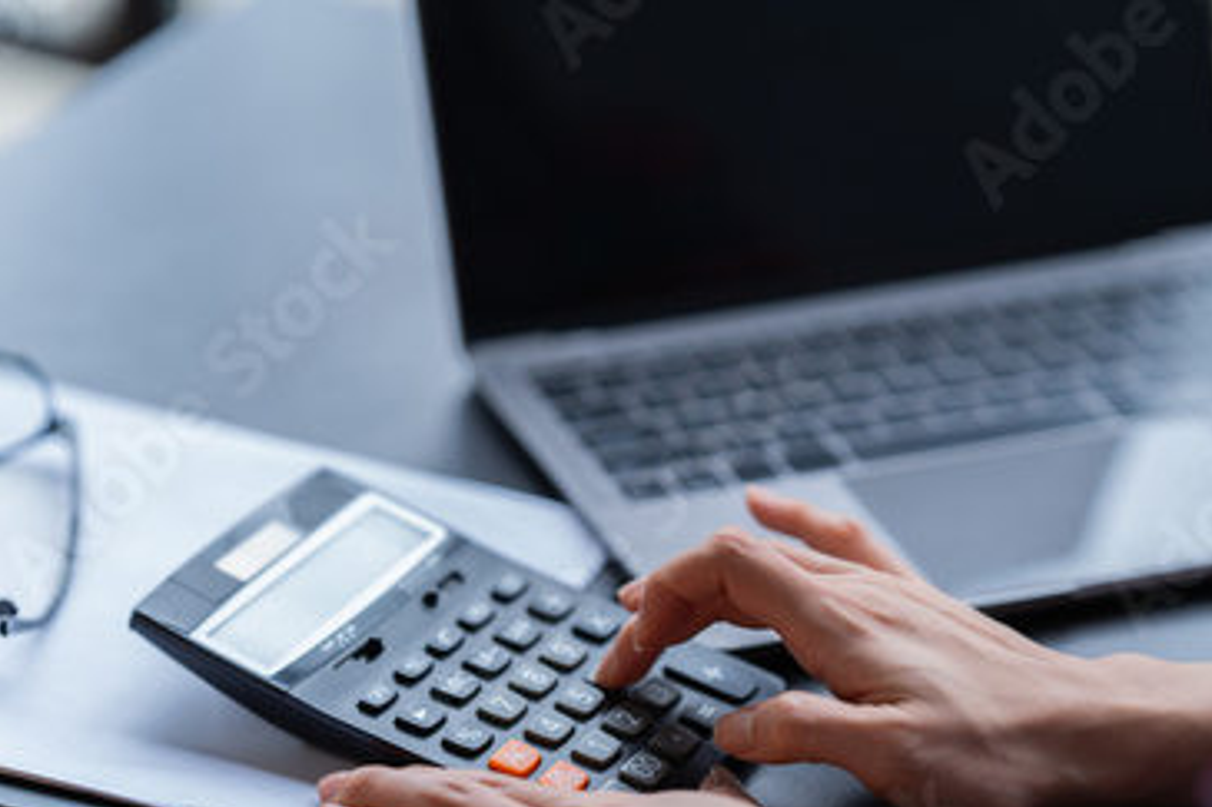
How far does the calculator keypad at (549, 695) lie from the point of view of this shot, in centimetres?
82.0 centimetres
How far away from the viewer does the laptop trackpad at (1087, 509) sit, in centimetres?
92.3 centimetres
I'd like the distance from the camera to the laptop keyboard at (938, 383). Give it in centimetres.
98.2 centimetres
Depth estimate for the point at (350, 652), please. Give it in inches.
32.3 inches
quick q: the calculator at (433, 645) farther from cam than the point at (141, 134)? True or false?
false
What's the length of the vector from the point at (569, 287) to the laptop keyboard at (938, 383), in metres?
0.127 metres
